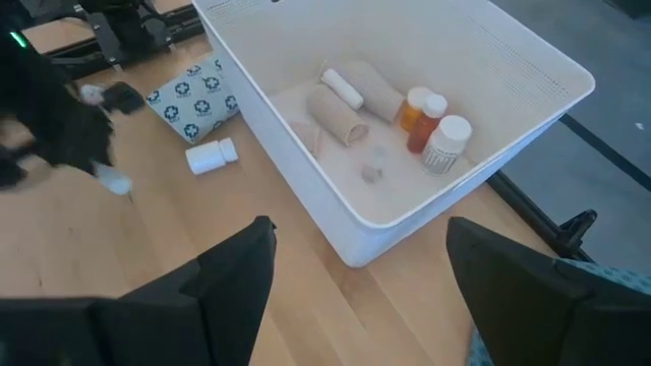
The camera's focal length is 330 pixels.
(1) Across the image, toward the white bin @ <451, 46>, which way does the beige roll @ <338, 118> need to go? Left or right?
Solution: Right
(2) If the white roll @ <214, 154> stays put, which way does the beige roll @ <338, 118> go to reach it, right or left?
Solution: Left
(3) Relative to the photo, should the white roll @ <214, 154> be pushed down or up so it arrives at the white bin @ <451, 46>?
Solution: Up
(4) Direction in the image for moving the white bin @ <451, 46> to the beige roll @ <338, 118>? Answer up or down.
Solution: Down
